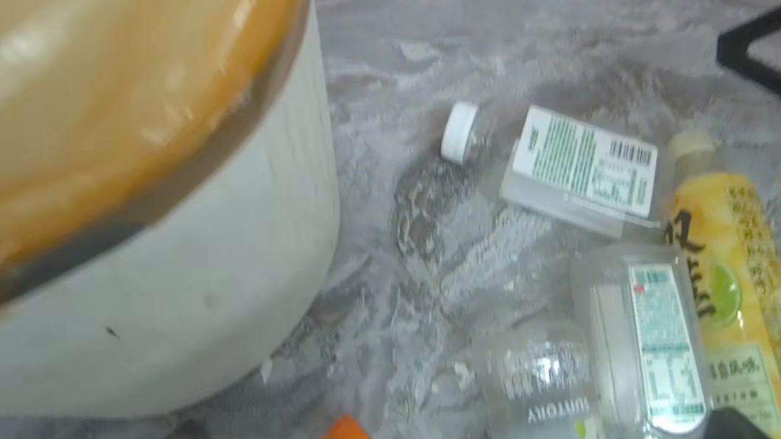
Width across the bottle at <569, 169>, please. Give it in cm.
Somewhere near 6.5 cm.

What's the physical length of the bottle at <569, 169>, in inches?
Roughly 5.8 in at its longest.

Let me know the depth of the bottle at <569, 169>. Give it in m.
Approximately 0.332 m.

